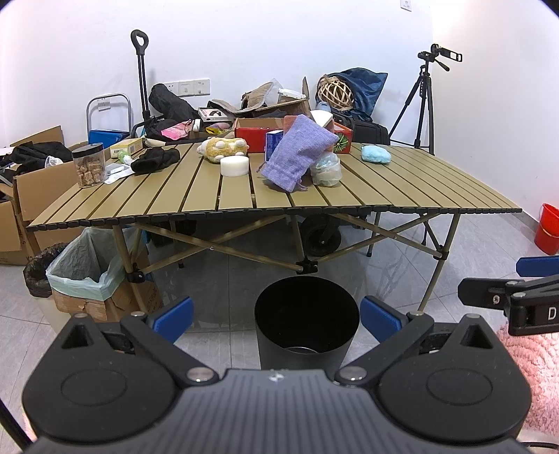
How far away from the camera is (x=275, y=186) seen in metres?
0.478

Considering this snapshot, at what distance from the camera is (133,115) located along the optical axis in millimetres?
1197

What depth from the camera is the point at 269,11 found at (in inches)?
40.47

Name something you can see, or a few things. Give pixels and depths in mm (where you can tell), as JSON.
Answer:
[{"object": "slatted folding table", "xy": [402, 182], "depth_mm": 543}, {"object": "clear crumpled plastic wrapper", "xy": [327, 171]}, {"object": "black bin", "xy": [306, 325], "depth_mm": 652}, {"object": "lined cardboard box", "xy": [87, 269], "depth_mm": 611}, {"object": "leaning purple cloth pouch", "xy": [297, 154], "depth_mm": 438}]

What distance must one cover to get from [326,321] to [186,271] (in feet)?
2.107

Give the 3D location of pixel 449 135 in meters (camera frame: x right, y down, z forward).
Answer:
(1.328, -0.757, 1.588)

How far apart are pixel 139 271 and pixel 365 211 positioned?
49.0cm

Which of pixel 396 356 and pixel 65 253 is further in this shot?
pixel 65 253

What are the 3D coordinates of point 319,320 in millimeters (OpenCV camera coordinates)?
(106, 220, 632)

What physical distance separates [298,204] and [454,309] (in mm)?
855

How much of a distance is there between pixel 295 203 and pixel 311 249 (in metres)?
0.710

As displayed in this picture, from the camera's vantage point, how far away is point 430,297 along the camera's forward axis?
892 millimetres

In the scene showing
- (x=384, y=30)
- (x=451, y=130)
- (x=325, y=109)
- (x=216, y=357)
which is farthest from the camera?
(x=451, y=130)

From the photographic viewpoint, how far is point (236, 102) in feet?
4.243

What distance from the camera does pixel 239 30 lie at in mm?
1072

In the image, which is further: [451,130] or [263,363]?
[451,130]

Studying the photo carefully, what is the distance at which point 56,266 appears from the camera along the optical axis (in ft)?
1.604

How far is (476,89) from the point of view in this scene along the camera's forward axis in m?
1.203
